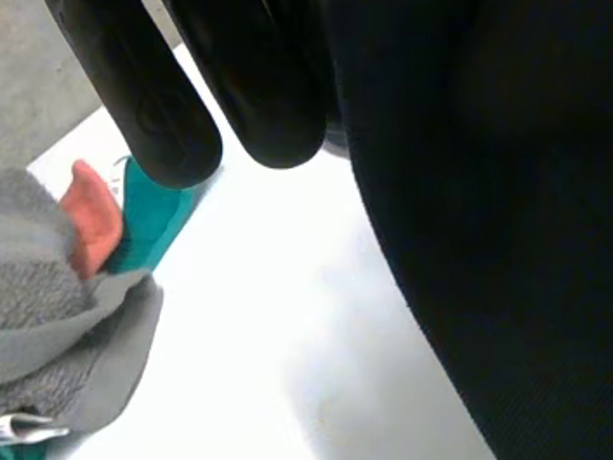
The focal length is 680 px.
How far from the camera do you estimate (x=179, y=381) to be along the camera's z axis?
283mm

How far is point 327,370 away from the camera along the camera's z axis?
0.795ft

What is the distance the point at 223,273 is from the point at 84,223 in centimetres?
9.6

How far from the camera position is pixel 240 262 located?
12.51 inches

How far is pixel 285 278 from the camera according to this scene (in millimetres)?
291

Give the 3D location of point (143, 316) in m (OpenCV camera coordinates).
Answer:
(-0.072, 0.038, 0.315)

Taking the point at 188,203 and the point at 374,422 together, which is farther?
the point at 188,203

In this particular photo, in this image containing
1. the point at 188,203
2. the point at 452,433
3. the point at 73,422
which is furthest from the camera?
the point at 188,203

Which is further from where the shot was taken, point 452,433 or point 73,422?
point 73,422

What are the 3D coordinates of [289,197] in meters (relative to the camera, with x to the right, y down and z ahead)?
(-0.008, -0.016, 0.333)

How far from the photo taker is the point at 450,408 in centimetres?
20.5

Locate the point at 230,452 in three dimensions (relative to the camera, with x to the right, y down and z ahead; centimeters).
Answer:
(-2.6, 7.5, 24.2)

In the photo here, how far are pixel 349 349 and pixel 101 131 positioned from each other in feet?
1.41

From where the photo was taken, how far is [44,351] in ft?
0.89

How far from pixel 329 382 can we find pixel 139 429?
85mm

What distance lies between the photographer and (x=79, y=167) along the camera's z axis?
1.310ft

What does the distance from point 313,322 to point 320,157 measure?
0.11 meters

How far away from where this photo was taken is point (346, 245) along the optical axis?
28.3 cm

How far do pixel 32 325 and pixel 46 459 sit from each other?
61mm

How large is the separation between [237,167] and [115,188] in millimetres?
71

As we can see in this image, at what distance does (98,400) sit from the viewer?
28.5 cm

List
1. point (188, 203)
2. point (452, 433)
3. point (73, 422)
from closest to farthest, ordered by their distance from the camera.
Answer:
1. point (452, 433)
2. point (73, 422)
3. point (188, 203)
